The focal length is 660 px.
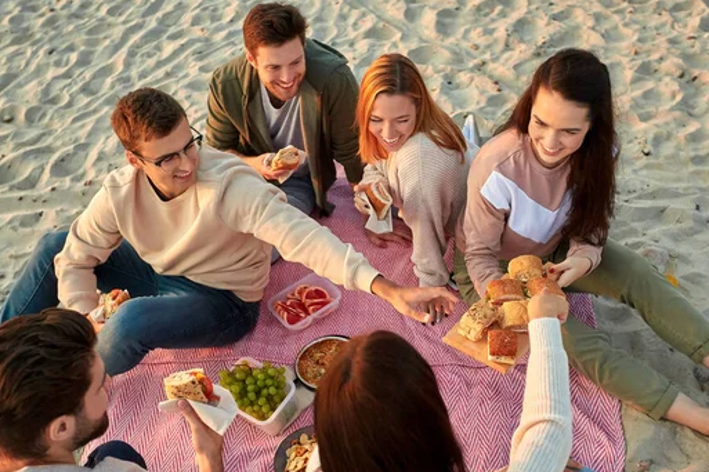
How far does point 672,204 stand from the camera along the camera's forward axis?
4.37m

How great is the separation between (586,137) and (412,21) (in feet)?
12.2

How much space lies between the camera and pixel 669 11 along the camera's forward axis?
5.98 m

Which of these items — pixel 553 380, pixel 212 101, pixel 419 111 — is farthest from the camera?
pixel 212 101

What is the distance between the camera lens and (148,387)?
3697mm

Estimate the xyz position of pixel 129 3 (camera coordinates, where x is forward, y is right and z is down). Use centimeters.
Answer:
(727, -248, -257)

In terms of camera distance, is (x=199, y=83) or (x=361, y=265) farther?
(x=199, y=83)

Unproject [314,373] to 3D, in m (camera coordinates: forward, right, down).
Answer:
(3.48, -0.21, 0.73)

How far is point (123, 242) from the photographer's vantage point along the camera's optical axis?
383 centimetres

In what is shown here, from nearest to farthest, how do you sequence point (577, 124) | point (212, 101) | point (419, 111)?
1. point (577, 124)
2. point (419, 111)
3. point (212, 101)

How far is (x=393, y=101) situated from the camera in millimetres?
3383

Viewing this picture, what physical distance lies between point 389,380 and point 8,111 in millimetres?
5701

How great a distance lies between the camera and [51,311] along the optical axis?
223cm

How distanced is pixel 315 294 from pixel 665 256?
84.9 inches

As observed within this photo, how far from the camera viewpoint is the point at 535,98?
3051mm

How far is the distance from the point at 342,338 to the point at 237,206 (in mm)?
951

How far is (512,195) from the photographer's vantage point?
10.7ft

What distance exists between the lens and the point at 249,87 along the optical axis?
408 cm

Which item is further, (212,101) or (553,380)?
(212,101)

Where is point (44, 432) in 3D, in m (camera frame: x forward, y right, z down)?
(2.05, -0.96, 0.61)

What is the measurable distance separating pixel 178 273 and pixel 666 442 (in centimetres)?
263

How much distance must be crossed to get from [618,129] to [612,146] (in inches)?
80.7

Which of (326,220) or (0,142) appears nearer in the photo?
(326,220)
